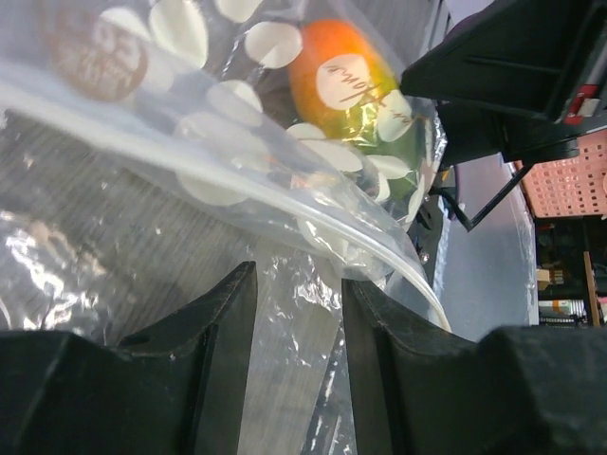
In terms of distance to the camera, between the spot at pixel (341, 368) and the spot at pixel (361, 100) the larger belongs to the spot at pixel (341, 368).
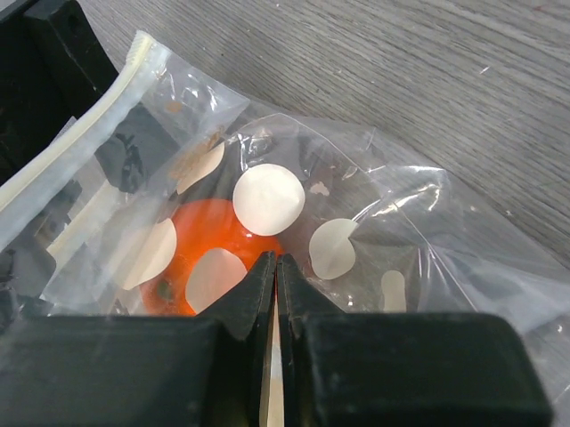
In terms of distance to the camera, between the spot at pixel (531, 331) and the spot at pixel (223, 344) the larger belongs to the spot at pixel (531, 331).
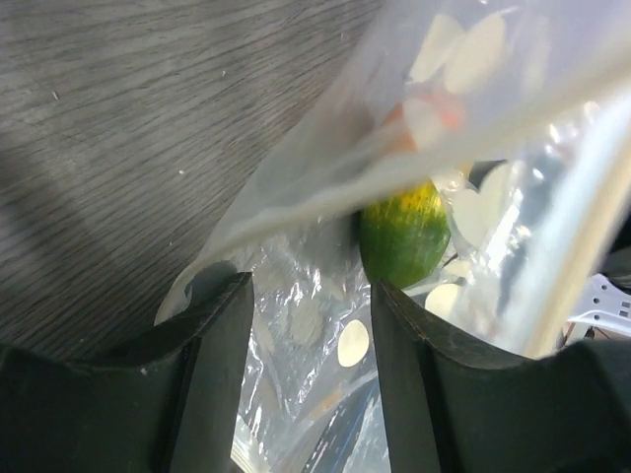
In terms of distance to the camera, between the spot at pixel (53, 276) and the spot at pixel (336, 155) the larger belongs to the spot at pixel (336, 155).
